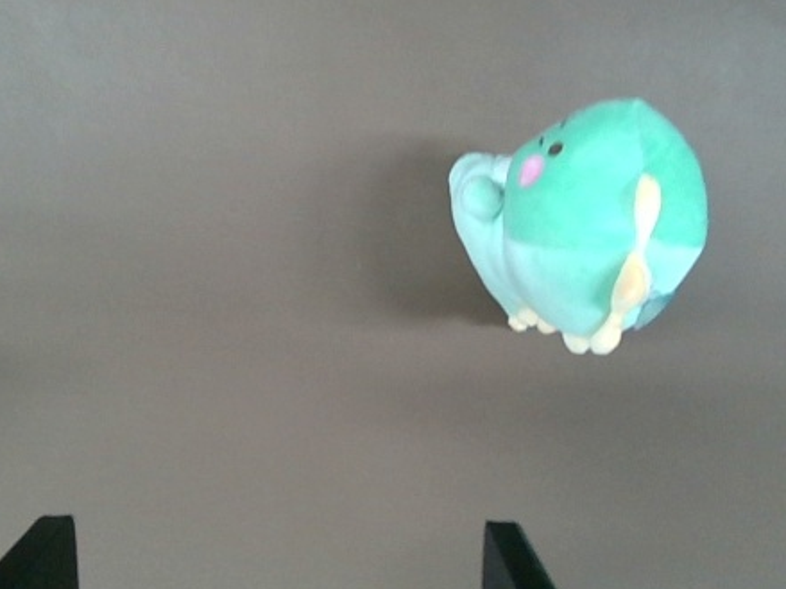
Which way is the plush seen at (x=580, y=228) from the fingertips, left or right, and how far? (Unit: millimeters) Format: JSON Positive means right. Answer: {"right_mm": 136}
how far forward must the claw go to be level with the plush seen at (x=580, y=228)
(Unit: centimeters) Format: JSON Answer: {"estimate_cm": 18.8}
